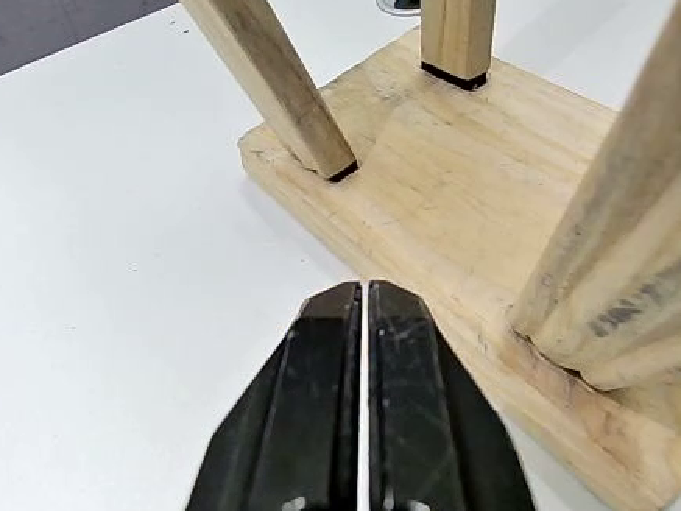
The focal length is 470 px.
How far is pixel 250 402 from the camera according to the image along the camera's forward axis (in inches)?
2.60

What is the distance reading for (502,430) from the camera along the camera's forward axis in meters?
0.064

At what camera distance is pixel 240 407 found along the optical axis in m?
0.066

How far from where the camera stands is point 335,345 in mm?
71
